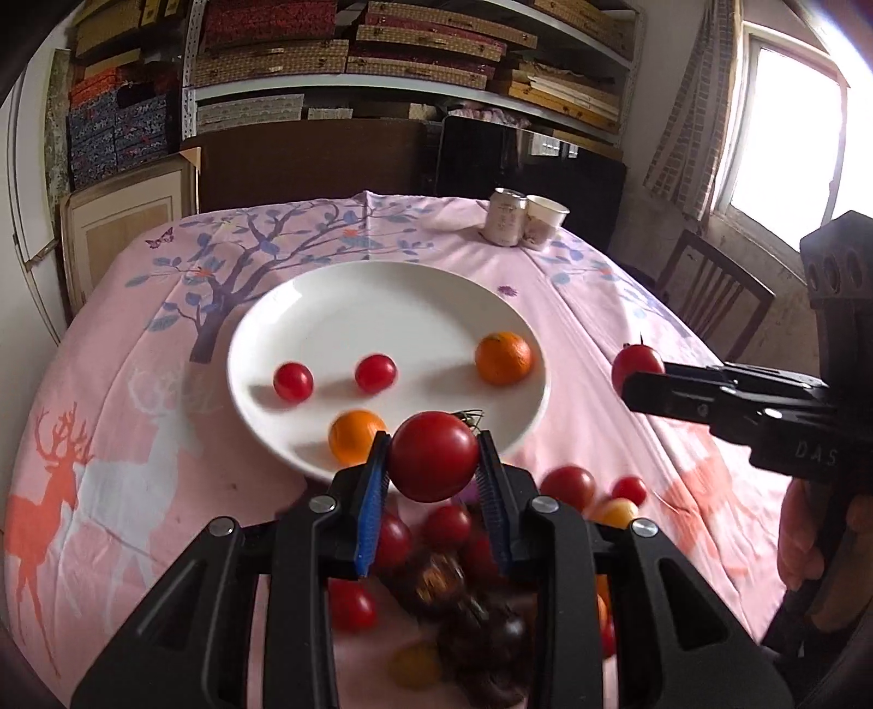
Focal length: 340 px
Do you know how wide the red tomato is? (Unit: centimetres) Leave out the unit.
2.9

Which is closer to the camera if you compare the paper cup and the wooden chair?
paper cup

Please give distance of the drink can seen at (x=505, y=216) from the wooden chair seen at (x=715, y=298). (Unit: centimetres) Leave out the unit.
73.4

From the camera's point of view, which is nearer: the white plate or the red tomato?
red tomato

